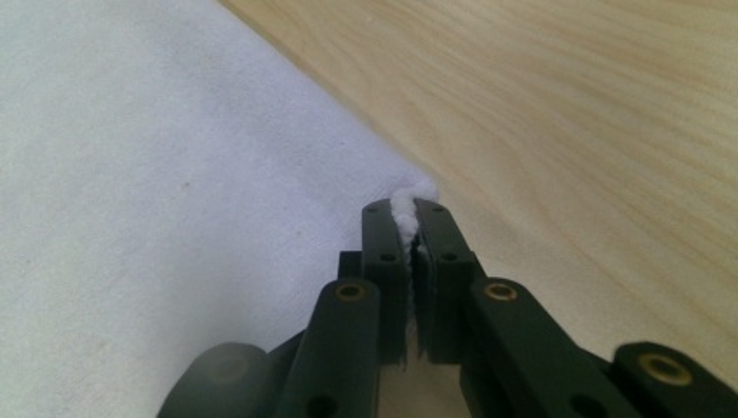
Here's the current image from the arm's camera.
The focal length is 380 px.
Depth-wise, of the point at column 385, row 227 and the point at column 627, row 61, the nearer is the point at column 385, row 227.
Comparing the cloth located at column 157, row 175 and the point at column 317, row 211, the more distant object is the cloth located at column 157, row 175.
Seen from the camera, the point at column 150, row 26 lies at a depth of 186 millimetres.
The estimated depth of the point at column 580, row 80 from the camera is 131 millimetres.
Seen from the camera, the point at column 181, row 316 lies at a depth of 126 millimetres.
